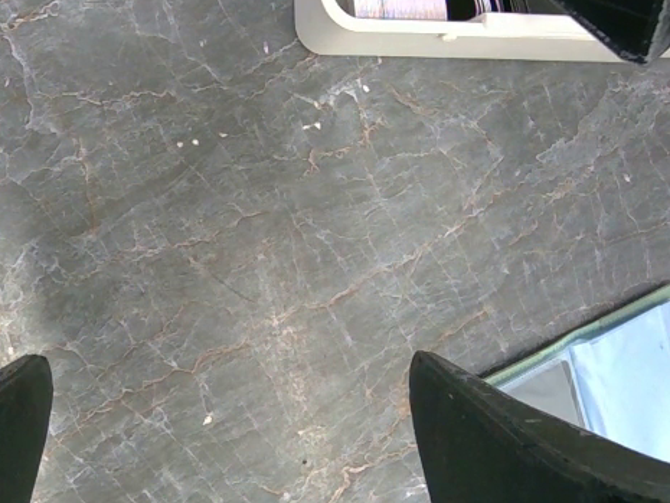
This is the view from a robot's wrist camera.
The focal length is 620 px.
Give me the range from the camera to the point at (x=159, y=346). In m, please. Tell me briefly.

From where the picture was taken, the point at (x=159, y=346) is about 0.283 meters away.

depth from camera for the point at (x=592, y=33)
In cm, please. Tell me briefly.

The point at (x=592, y=33) sits 22.8 centimeters from the camera.

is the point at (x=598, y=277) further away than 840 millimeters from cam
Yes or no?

No

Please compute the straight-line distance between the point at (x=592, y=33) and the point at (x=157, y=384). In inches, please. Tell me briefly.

Measured in 3D, the distance from the point at (x=592, y=33) to the point at (x=157, y=384) is 8.8 inches.

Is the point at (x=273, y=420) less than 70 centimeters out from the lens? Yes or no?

Yes

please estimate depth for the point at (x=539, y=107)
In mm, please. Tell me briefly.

The point at (x=539, y=107) lies at roughly 358 millimeters from the camera.

